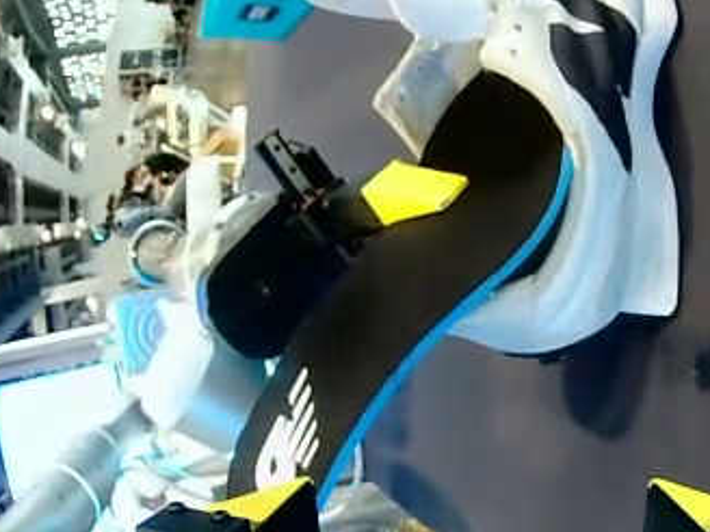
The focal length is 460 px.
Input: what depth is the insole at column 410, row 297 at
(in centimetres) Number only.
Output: 14.9
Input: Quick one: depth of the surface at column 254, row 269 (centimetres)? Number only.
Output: 24.7
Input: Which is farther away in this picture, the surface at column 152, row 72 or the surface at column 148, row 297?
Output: surface at column 152, row 72
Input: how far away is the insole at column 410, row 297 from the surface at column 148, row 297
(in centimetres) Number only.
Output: 331.1
